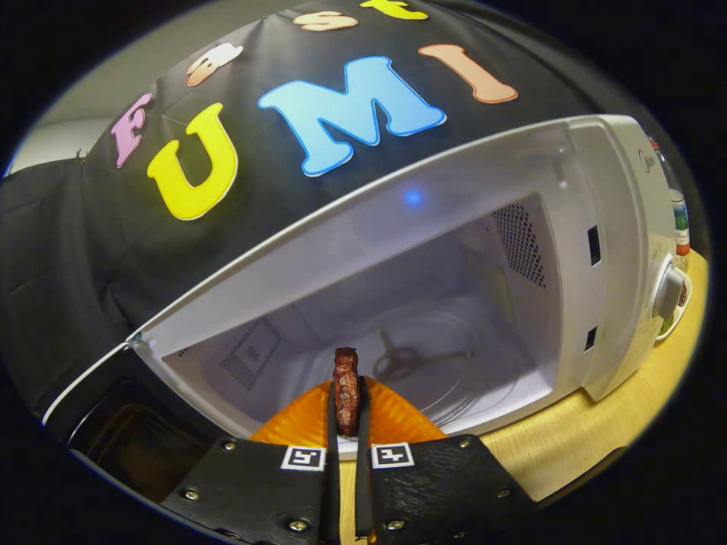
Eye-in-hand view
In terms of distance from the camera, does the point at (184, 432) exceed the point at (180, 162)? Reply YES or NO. YES.
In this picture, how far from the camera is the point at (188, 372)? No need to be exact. 0.14 m.
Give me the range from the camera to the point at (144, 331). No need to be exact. 0.12 m.
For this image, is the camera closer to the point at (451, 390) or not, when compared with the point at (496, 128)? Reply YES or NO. YES.
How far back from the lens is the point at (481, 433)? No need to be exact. 0.15 m.
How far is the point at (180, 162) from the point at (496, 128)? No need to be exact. 0.78 m.
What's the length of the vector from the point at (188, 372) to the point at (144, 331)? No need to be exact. 0.05 m.
